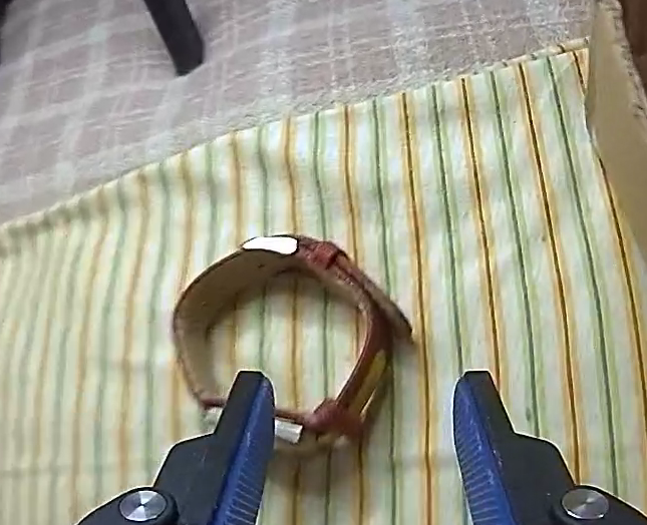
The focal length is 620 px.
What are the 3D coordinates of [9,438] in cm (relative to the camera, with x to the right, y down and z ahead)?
(-11.2, 6.3, 19.3)

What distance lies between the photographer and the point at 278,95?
0.206 m

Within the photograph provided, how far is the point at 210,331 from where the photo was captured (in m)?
0.180

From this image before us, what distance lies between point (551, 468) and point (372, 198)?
10.5 centimetres

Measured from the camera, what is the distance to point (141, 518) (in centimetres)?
7.4

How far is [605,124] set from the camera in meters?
0.132

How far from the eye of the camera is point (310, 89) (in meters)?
0.203

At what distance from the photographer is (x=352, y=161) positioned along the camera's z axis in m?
0.182

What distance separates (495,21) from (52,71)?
0.202 m

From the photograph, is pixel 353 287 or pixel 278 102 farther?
pixel 278 102

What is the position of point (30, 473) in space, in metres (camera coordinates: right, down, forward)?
(-0.100, 0.072, 0.185)

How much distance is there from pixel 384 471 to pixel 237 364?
52 millimetres

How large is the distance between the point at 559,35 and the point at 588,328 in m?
0.098

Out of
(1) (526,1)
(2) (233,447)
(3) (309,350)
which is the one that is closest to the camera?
(2) (233,447)

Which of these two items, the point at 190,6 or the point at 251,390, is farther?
the point at 190,6

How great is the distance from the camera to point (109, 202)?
211mm

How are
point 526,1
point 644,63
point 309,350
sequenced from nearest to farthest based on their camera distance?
point 644,63, point 309,350, point 526,1

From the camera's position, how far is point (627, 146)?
0.112 m

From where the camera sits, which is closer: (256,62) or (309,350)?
(309,350)

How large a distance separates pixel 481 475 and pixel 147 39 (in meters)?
0.229

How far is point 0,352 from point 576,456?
0.195 m

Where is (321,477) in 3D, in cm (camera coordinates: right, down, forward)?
(-0.1, 5.7, 15.6)

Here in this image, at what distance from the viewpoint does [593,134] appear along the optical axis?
0.515 ft
